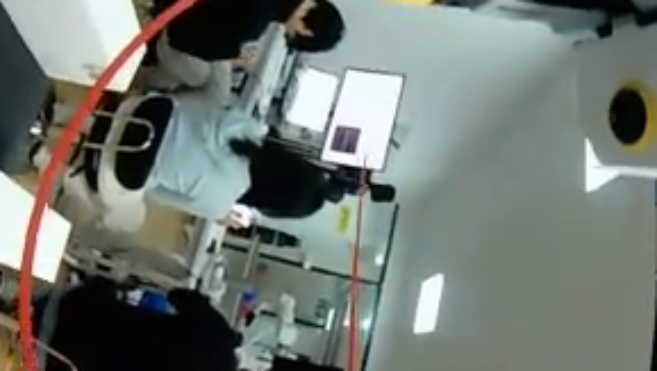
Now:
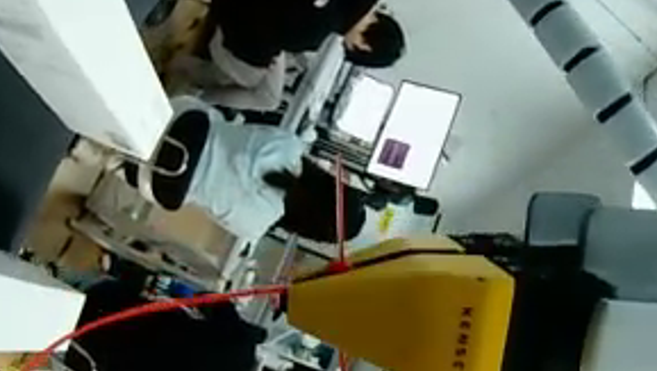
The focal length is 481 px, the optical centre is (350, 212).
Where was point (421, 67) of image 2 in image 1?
[363, 51]
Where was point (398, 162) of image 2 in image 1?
[351, 148]
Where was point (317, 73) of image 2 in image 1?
[262, 67]
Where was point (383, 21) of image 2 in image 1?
[321, 5]
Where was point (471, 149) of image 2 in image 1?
[422, 130]
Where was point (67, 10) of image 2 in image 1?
out of view
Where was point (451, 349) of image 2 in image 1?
out of view
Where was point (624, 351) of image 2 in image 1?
out of view
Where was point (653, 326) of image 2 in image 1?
out of view
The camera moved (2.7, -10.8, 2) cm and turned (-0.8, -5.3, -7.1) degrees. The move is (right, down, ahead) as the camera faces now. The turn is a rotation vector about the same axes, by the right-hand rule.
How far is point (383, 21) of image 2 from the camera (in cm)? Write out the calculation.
Match in image 1: (321, 5)
Lens distortion: too large to triangulate
Depth by eye ~ 168.6 cm
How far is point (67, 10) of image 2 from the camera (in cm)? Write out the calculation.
Match in image 1: out of view, so can't triangulate
Depth by eye ~ 24.2 cm
